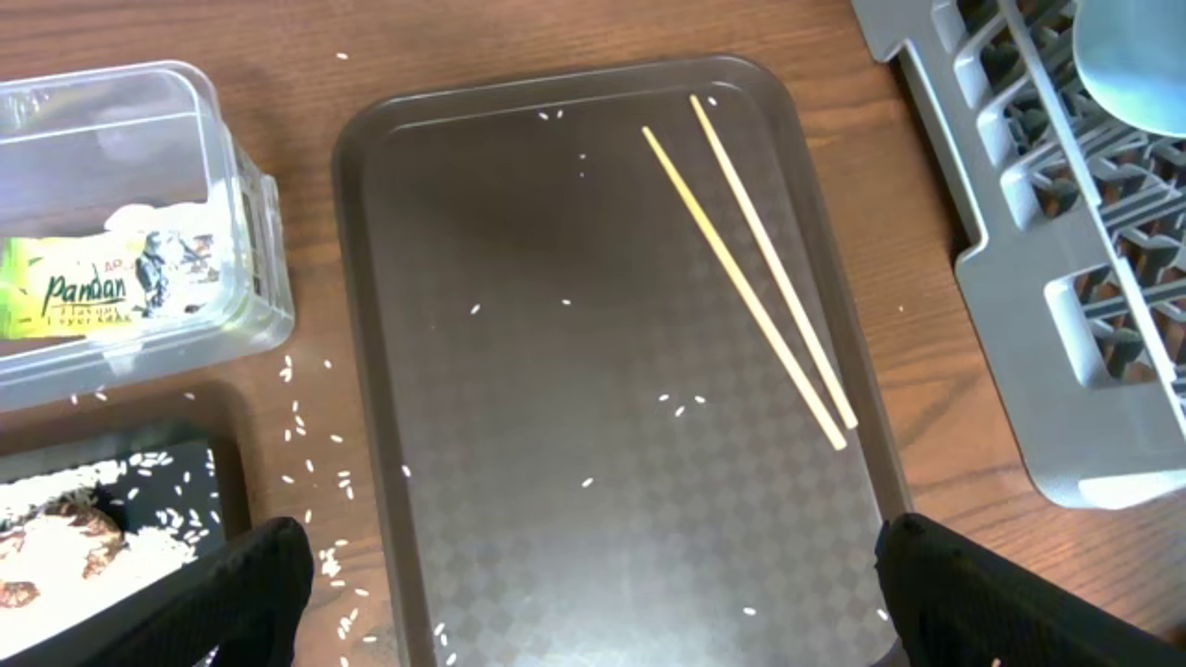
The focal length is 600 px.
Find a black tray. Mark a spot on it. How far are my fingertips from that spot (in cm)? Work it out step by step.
Where the fingertips would meet: at (591, 546), depth ≈ 9.5 cm
Black tray: at (512, 213), depth ≈ 38.1 cm
Ahead = object depth - fingertip depth = 38.1 - 9.5 = 28.6 cm
Right of the fingertips ≈ -5.3 cm
Down from the fingertips ≈ -10.9 cm
Straight-line distance = √(ahead² + right² + down²) = √(28.6² + (-5.3)² + (-10.9)²) = 31.1 cm
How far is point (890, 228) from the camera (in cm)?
40.8
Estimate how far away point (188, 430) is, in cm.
33.8
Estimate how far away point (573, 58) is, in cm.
41.1
